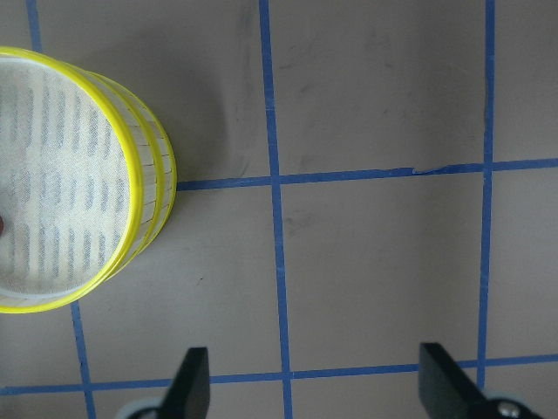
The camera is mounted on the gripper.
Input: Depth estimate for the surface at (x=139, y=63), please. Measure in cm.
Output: I'd say 42.6 cm.
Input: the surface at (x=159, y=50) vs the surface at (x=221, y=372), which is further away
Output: The surface at (x=221, y=372) is deeper.
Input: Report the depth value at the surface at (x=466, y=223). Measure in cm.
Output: The surface at (x=466, y=223) sits about 45.8 cm away.
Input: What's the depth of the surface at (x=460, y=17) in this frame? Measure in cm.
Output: It's 42.0 cm away.
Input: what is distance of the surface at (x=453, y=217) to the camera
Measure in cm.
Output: Estimated at 45.7 cm.
